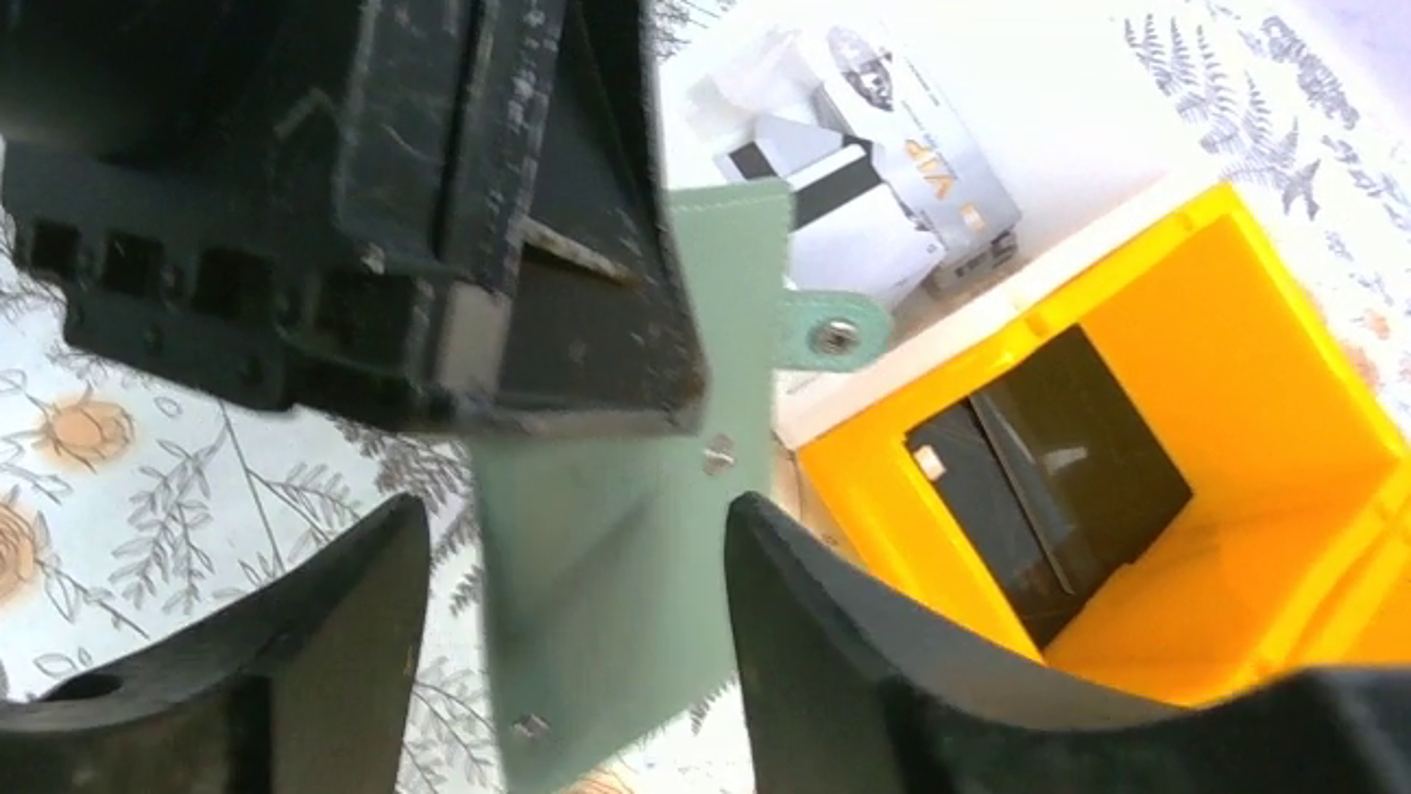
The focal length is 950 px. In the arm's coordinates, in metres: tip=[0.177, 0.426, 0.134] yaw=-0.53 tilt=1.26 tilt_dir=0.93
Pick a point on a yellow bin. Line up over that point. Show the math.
Yellow bin: at (1298, 561)
Where the gripper would land: (558, 525)
Error right in the picture ≈ 0.256 m
Error up in the picture ≈ 0.019 m (as if seen from straight overhead; perspective puts the point's pixel below the landing spot)
Picture right, in the arm's axes = (cos(yaw), sin(yaw)) = (cos(-0.53), sin(-0.53)) = (0.863, -0.506)
Picture up, in the arm's axes = (-sin(yaw), cos(yaw)) = (0.506, 0.863)
Move = error right · picture right + error up · picture up = 0.256 · (0.863, -0.506) + 0.019 · (0.506, 0.863) = (0.231, -0.113) m
New position = tip + move = (0.177, 0.426) + (0.231, -0.113) = (0.408, 0.313) m
Length of the move = √(0.231² + (-0.113)²) = 0.257 m
Already lined up (within 0.02 m)? 0.257 ≥ 0.02, so no
